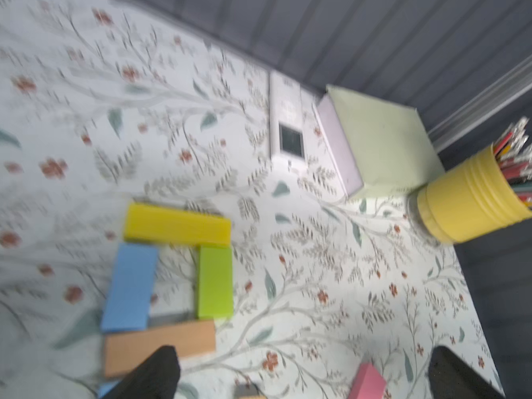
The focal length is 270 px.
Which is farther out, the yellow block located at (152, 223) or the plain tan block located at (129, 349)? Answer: yellow block
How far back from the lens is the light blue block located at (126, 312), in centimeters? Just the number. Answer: 19.7
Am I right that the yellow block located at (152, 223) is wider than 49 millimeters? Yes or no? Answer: no
